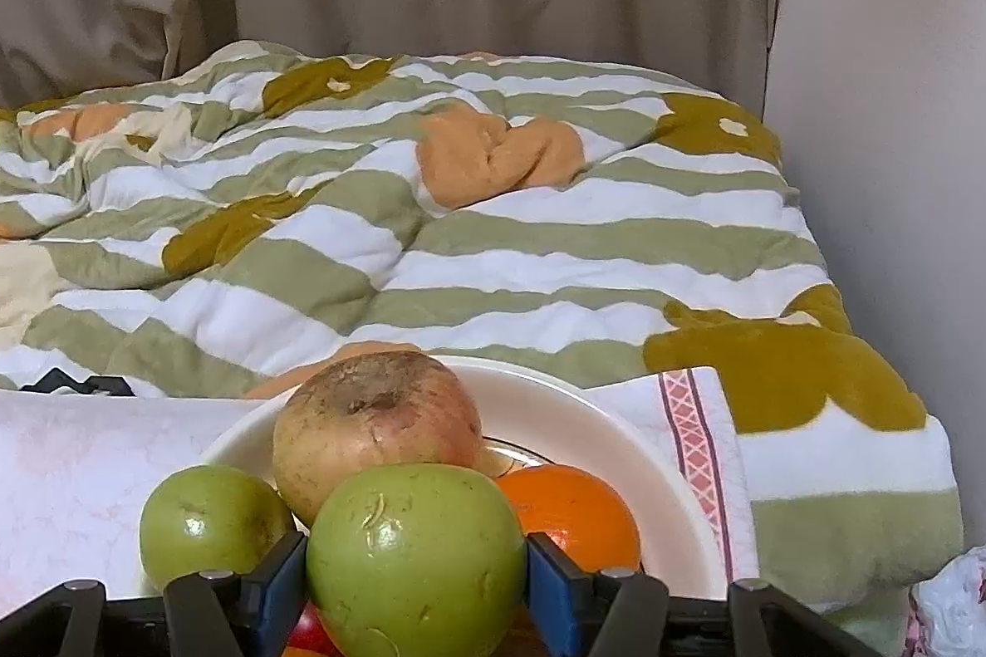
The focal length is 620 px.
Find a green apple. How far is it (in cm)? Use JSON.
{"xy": [419, 552], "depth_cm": 11.6}
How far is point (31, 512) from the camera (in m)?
0.260
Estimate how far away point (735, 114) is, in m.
0.816
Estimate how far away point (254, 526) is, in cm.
18.5
